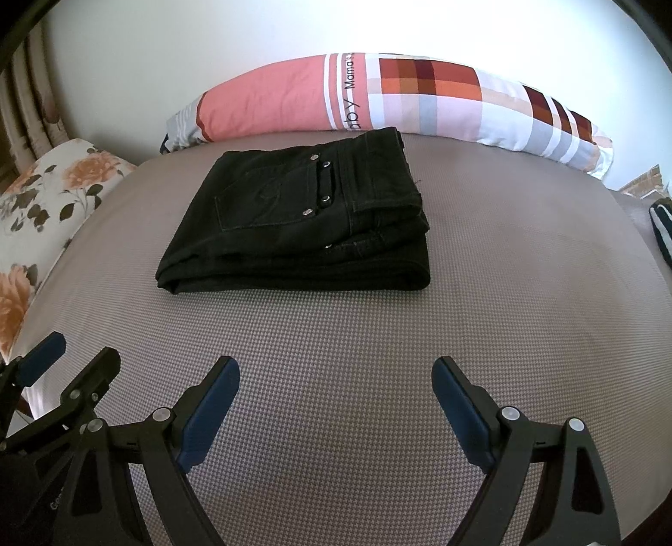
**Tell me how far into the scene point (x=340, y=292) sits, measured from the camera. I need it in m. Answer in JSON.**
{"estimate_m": 0.218}

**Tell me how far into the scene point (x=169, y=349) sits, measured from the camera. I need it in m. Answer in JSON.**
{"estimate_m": 0.194}

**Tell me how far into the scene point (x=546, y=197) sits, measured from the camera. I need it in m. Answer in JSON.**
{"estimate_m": 0.296}

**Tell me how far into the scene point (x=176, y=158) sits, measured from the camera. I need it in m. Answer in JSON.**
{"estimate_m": 0.486}

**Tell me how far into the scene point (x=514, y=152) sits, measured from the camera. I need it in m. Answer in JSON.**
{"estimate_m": 0.387}

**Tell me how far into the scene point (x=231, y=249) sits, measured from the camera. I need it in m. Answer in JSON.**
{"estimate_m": 0.213}

